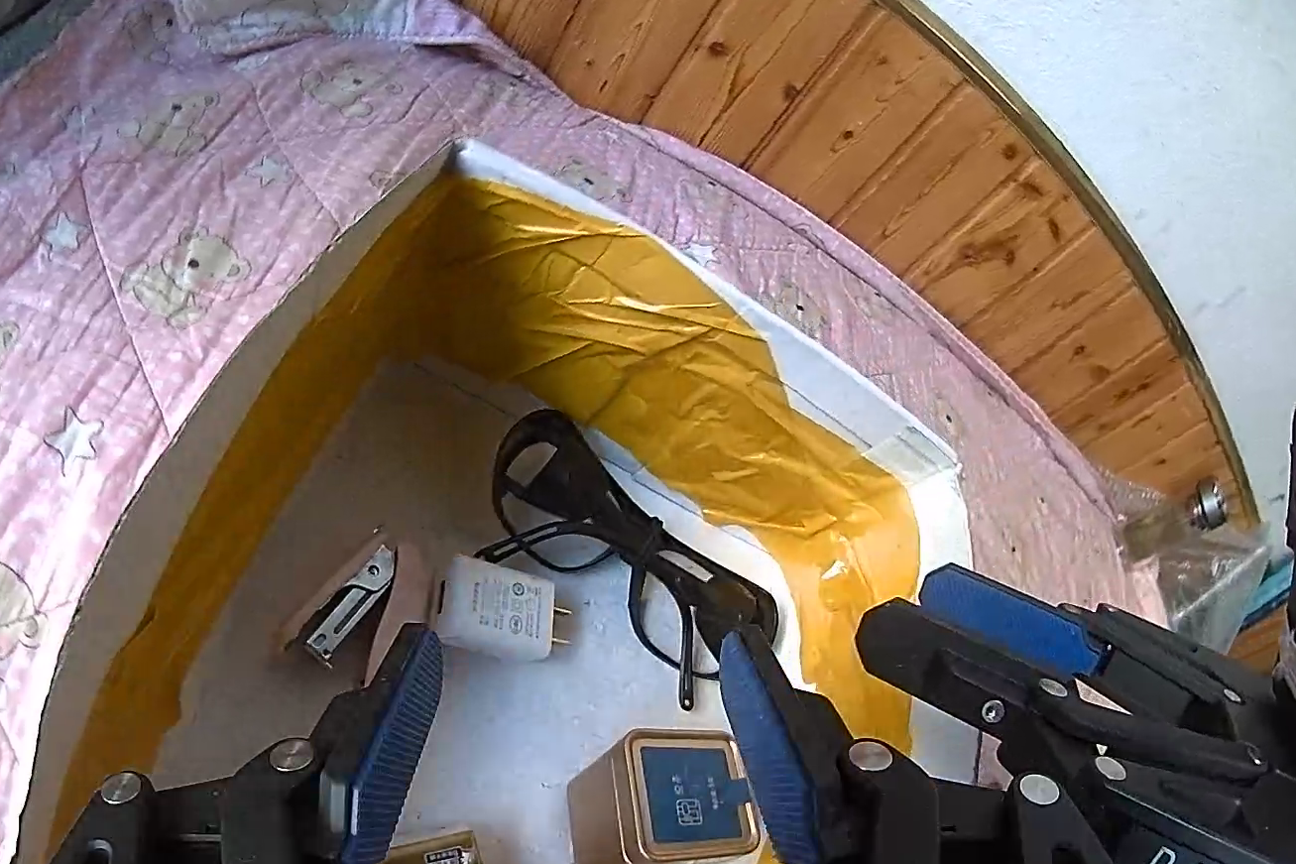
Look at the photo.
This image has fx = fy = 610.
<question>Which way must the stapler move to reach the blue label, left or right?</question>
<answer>Right</answer>
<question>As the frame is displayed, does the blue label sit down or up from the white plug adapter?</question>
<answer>Down</answer>
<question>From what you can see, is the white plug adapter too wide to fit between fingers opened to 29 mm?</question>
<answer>Yes</answer>
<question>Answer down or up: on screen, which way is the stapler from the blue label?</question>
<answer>Up</answer>
